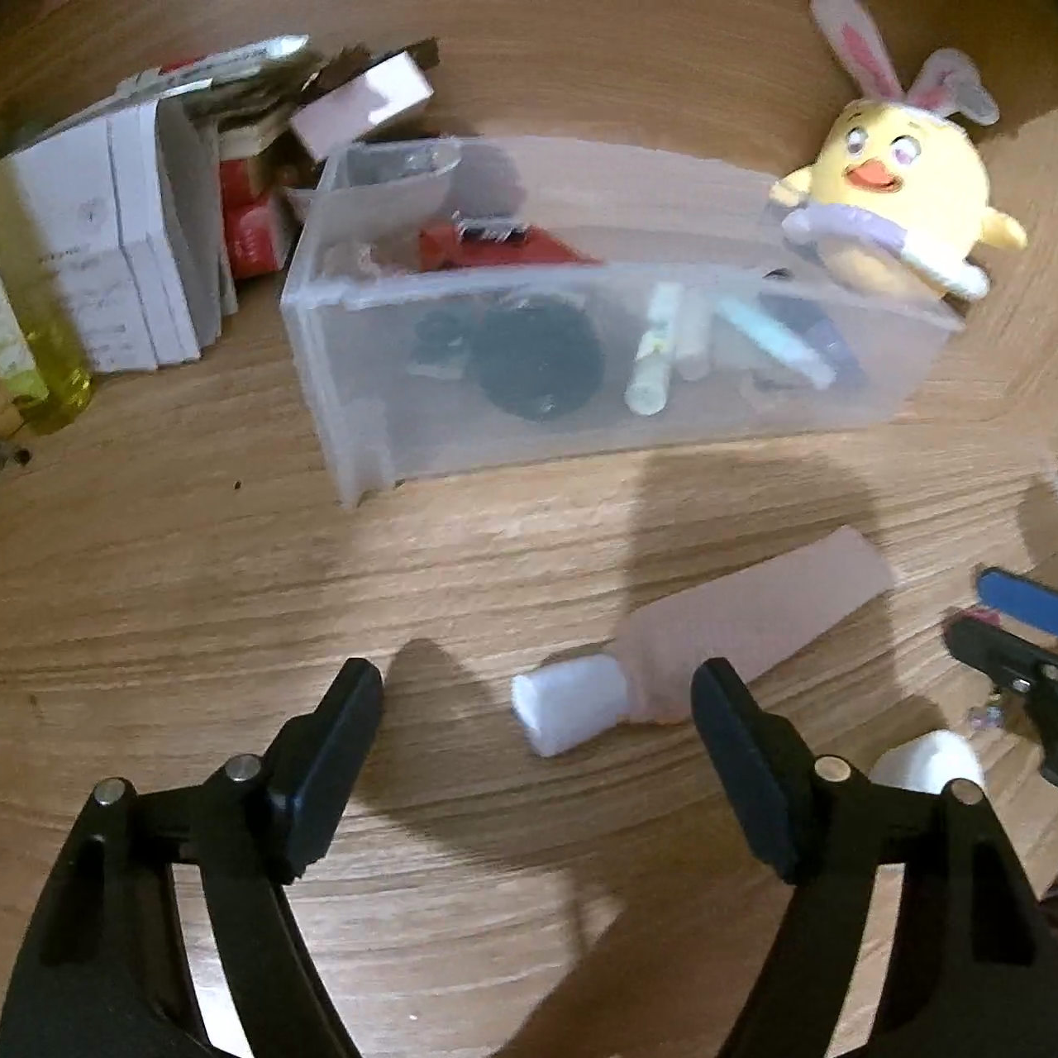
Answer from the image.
Prompt: Not the length, the width: how wide is the white cap?
Response: roughly 1.1 inches

Prompt: Who's farther from the camera here, the yellow plush chick or the white cap?
Response: Looks like the yellow plush chick.

Prompt: If I drew a straight line from the pink tube at (736, 628) to the white cap at (570, 712), how long would it be?
Response: 2.2 inches or so.

Prompt: What distance is the pink tube from the camera at?
Response: It's 5.4 inches away.

